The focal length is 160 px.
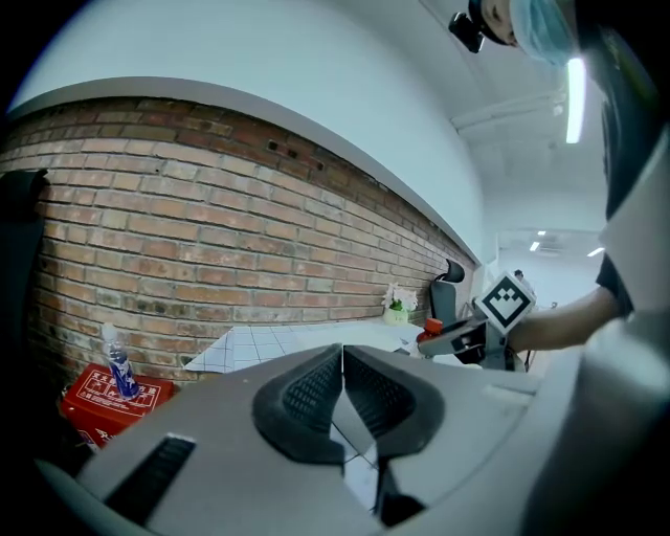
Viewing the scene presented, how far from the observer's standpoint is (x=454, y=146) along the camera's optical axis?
3.784ft

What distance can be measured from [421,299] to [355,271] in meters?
0.73

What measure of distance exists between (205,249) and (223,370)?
0.40m

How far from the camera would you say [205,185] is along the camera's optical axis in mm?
366

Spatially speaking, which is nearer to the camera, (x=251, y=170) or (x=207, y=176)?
(x=207, y=176)

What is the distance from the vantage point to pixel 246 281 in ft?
1.53

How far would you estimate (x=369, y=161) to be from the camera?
22.20 inches

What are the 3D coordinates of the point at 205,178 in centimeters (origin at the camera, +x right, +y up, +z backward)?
(-39.9, 27.2, -36.3)

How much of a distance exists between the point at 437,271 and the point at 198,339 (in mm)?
1586

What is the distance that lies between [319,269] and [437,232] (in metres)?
1.13

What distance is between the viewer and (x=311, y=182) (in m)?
0.56

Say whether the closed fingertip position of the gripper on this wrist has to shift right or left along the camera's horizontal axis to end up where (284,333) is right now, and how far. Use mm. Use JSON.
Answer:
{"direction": "left", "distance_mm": 180}

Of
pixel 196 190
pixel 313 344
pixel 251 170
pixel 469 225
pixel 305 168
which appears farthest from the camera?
pixel 469 225

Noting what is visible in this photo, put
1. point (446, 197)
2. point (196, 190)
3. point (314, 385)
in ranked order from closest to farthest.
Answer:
point (314, 385) → point (196, 190) → point (446, 197)

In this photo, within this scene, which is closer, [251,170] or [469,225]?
[251,170]

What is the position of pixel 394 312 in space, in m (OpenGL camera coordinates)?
(0.283, -0.222, -0.732)

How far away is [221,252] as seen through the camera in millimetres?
418

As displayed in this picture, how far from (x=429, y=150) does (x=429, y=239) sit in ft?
2.11

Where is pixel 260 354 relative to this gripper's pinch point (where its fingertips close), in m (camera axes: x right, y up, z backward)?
(-0.198, -0.164, -0.232)

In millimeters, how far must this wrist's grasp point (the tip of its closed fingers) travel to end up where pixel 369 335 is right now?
335

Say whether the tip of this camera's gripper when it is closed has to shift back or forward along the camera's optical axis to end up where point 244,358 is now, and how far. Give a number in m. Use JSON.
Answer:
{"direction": "forward", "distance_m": 0.200}

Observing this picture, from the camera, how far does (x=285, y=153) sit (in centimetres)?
48.9

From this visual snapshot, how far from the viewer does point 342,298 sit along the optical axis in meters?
0.69

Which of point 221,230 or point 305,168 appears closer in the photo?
point 221,230

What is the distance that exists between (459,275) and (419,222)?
0.57 meters

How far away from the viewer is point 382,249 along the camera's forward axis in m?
0.81

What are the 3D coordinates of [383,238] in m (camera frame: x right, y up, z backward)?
(0.249, 0.154, -0.806)
